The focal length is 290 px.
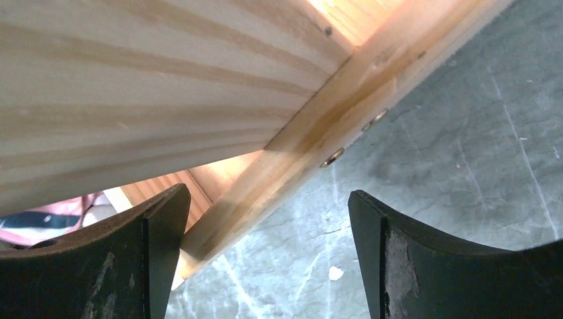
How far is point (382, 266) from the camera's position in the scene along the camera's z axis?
3.85 inches

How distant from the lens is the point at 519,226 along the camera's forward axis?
138 mm

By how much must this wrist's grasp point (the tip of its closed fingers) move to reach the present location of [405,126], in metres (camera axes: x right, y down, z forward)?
(0.068, -0.035, 0.002)

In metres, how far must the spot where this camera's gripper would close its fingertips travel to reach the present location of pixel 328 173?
0.042

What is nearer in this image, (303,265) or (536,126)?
(536,126)

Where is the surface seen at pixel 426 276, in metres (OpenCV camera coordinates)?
(0.033, 0.028, 0.067)

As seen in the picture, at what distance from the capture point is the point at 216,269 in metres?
0.240

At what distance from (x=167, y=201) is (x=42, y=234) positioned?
0.231m

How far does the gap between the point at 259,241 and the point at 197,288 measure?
0.093m

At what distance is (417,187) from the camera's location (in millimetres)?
155

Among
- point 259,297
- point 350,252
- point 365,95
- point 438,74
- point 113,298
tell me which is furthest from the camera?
point 259,297

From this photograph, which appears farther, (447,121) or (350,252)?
(350,252)

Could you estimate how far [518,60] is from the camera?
0.125m

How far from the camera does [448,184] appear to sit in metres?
0.148

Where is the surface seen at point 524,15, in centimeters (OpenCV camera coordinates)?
(10.0, -6.0, 12.0)

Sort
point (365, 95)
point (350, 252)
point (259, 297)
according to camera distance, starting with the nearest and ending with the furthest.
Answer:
point (365, 95), point (350, 252), point (259, 297)

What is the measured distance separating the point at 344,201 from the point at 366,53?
10.2cm

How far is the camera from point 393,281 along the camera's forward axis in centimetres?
8.9

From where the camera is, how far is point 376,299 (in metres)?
0.105

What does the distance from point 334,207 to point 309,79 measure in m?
0.105

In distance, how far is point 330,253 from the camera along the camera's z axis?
0.188 meters

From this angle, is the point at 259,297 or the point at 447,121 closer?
the point at 447,121

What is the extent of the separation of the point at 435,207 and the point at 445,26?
100 mm

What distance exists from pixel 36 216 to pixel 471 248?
1.092ft

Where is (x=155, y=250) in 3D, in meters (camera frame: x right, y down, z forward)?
(-0.045, 0.031, 0.098)

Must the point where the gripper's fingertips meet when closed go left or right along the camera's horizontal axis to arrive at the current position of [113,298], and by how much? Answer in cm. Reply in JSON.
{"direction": "left", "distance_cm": 3.9}

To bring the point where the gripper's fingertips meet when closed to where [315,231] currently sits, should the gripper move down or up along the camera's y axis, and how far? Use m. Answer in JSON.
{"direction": "down", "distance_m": 0.030}
